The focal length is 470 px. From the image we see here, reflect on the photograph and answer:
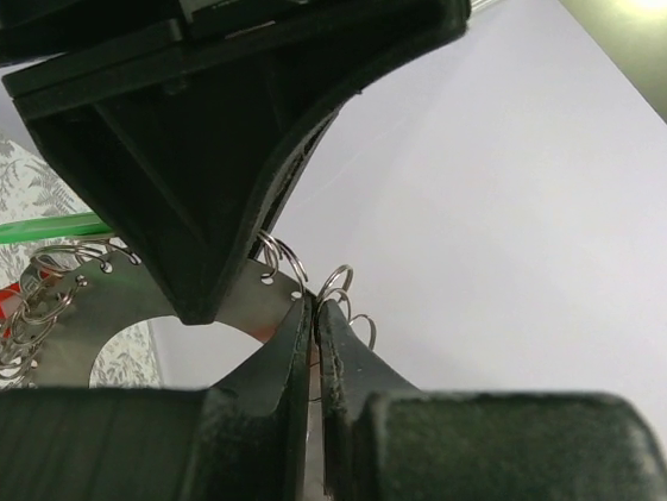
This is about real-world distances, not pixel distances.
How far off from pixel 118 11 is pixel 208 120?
28mm

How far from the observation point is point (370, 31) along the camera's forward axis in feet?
0.278

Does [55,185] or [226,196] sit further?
[55,185]

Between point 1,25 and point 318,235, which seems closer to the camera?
point 1,25

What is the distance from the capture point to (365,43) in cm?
8.6

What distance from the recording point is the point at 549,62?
82.5cm

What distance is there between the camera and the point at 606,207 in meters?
0.715

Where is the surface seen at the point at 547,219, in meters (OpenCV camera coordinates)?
(0.334, -0.048, 0.735)

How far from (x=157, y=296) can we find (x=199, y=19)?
100 mm

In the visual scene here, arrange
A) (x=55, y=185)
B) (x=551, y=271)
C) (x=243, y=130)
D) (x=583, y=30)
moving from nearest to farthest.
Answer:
(x=243, y=130), (x=551, y=271), (x=55, y=185), (x=583, y=30)

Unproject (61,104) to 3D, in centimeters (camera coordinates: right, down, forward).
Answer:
(-6.0, -3.2, 9.9)

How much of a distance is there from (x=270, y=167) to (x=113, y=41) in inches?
1.56

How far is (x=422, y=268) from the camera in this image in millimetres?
763

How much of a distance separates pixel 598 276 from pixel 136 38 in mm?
738

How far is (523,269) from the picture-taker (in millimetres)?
719

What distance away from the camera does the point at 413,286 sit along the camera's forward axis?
0.758m

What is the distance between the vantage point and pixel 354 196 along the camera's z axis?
842mm

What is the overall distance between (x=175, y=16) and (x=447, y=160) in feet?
2.534

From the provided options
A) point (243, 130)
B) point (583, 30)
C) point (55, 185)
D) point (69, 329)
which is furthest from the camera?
point (583, 30)

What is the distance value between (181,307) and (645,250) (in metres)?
0.730

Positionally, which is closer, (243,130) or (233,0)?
(233,0)

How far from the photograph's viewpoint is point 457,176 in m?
0.801

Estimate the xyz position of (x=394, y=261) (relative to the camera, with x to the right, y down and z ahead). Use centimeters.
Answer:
(10.0, 1.8, 78.1)
